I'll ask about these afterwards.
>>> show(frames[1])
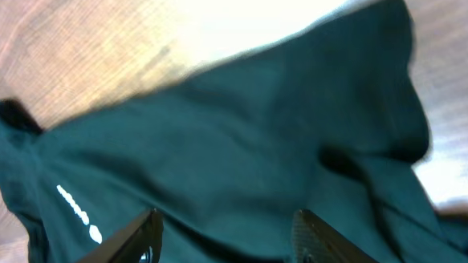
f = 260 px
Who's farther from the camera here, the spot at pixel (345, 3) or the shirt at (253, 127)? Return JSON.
{"result": "shirt at (253, 127)"}

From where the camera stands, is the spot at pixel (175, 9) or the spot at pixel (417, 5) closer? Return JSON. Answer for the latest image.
{"result": "spot at pixel (417, 5)"}

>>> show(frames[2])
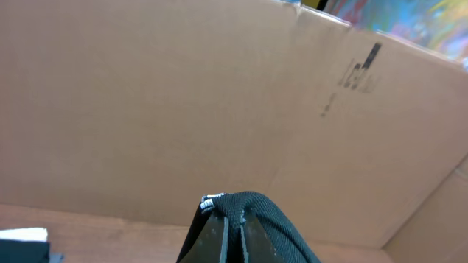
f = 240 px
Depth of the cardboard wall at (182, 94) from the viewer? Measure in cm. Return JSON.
{"result_cm": 58.5}

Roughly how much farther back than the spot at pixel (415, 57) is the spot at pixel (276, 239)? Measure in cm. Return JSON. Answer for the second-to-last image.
{"result_cm": 9.3}

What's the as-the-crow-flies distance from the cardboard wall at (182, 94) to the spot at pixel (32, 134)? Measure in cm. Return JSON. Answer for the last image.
{"result_cm": 39.5}

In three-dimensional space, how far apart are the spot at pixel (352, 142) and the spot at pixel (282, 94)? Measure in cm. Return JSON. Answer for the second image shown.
{"result_cm": 29.7}

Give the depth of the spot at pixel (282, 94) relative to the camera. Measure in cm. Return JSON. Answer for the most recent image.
{"result_cm": 61.8}

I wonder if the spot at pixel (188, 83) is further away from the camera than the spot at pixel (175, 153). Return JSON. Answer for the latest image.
{"result": false}

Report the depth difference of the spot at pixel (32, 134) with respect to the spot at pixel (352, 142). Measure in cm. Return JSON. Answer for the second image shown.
{"result_cm": -13.7}

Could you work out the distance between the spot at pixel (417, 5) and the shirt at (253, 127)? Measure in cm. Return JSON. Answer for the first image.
{"result_cm": 12.6}

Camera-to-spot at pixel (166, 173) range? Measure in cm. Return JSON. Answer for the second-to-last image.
{"result_cm": 26.3}

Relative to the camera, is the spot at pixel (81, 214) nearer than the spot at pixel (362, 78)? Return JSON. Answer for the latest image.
{"result": false}

